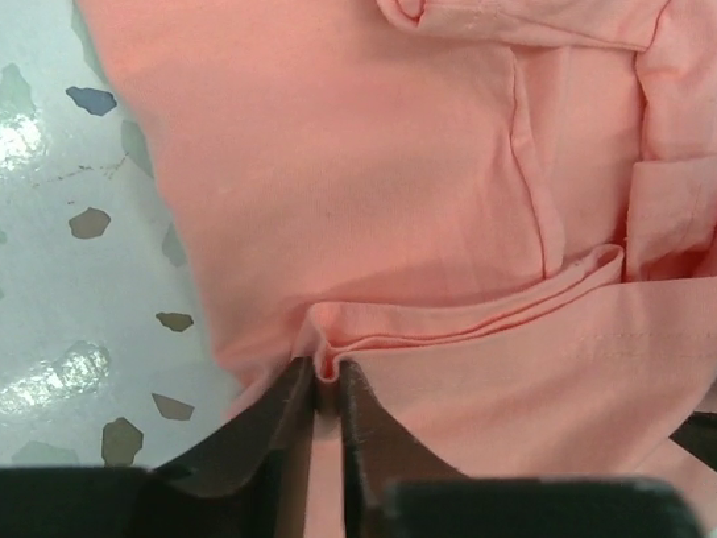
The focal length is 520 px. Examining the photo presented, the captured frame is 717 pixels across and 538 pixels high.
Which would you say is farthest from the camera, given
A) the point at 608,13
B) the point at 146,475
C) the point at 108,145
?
the point at 608,13

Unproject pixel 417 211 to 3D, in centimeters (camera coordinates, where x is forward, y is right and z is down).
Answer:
(15.7, 1.8, -1.7)

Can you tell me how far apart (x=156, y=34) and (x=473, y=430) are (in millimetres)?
149

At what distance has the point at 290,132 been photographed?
0.140 m

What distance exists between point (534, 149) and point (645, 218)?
4.4 cm

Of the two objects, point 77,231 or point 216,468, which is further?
point 77,231

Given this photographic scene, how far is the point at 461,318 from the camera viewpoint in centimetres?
16.0

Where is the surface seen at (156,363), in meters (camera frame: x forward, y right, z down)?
(0.152, -0.060, 0.028)

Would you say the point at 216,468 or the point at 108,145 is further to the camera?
the point at 108,145

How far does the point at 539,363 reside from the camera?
169mm

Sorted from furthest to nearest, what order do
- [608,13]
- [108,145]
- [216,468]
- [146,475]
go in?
[608,13] → [108,145] → [216,468] → [146,475]

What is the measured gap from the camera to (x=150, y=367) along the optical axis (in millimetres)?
151

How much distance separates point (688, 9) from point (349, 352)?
15.2 centimetres

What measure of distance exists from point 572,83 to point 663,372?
96 mm

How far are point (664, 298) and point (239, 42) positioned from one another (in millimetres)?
146

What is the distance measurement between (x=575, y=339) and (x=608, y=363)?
0.044 feet

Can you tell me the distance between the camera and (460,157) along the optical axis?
0.158 m

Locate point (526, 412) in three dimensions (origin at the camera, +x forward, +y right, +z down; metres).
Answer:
(0.172, 0.057, 0.048)

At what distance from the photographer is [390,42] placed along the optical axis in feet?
0.470

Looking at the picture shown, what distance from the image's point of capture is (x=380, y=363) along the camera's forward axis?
6.00 inches

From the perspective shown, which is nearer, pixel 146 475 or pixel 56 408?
pixel 146 475

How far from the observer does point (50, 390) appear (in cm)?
14.4

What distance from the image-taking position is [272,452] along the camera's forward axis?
0.265 ft
